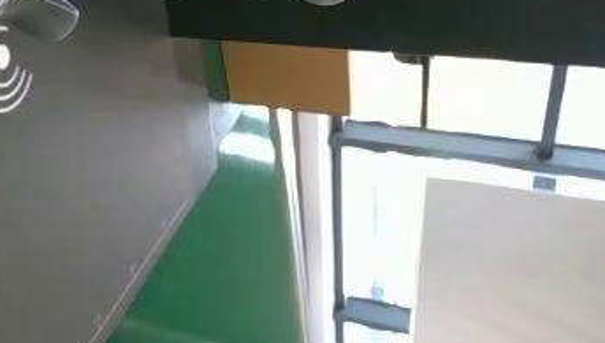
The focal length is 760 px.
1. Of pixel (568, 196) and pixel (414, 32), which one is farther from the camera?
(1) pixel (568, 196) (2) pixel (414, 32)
1
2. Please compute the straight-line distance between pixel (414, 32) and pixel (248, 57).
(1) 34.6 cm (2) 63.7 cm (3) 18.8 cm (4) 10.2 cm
3
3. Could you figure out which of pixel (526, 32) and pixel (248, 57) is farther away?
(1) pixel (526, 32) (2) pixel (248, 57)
2
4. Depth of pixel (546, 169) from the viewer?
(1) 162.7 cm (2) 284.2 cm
2
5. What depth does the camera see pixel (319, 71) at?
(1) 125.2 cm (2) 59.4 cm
2
